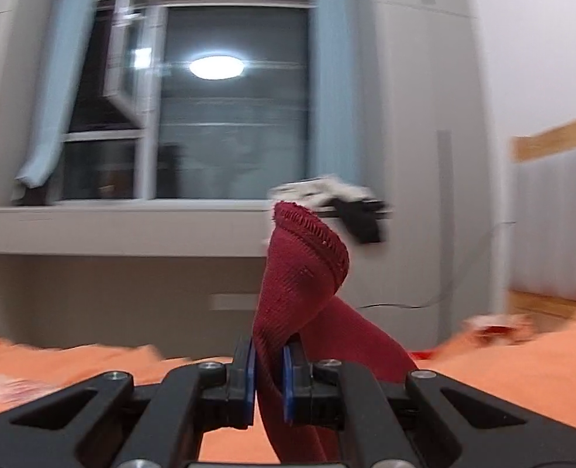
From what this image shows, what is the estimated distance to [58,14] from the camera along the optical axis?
211.9cm

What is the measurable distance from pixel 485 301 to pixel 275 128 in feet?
5.200

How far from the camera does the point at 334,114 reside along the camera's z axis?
2.259 meters

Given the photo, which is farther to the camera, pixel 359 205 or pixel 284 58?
pixel 284 58

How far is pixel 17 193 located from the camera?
1887 mm

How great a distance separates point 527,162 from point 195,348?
5.779 ft

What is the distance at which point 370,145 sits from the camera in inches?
81.16

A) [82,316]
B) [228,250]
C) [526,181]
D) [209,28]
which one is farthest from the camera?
[209,28]

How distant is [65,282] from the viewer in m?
2.119

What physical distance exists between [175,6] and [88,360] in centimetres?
231.5

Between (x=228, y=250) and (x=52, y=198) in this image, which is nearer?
(x=228, y=250)

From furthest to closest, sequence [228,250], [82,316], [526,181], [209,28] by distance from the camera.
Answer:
[209,28], [82,316], [228,250], [526,181]

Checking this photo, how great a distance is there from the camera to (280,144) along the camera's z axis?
8.688ft

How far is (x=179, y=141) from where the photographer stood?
2551 mm

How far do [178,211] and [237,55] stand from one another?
1387 millimetres

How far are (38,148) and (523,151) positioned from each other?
2.196 m

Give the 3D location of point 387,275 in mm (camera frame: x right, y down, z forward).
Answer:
(410, 168, 1774)

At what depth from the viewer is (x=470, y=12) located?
1936 mm

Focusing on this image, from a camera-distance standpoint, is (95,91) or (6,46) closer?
(6,46)

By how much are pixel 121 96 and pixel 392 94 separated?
1.317m

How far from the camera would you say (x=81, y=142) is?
2391 millimetres

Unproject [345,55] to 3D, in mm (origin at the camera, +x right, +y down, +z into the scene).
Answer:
(324, -996, 2295)

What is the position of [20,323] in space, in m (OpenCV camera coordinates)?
(-1.417, 0.471, 1.987)
